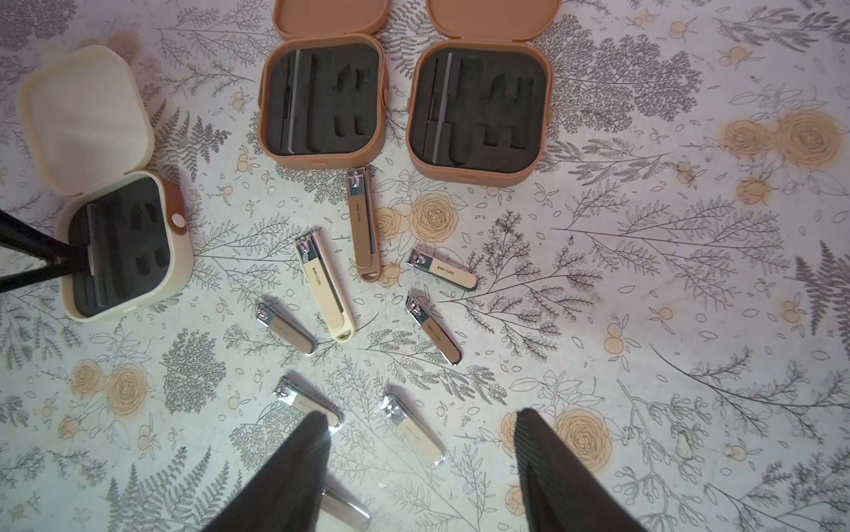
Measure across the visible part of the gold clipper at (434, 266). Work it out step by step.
True size ≈ 5.6 cm
Edges: (409, 255), (477, 285)
Size in pixels = √((477 − 409)² + (285 − 255)²) = 74 px
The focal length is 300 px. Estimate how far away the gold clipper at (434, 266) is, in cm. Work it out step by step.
Depth = focal length × true size ÷ size in pixels = 300 × 5.6 ÷ 74 = 22.7 cm
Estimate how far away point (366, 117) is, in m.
0.256
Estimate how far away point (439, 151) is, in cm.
23.8
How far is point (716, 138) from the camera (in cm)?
23.0
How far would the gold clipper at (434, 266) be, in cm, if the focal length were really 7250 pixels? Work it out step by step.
Depth = focal length × true size ÷ size in pixels = 7250 × 5.6 ÷ 74 = 548.6 cm
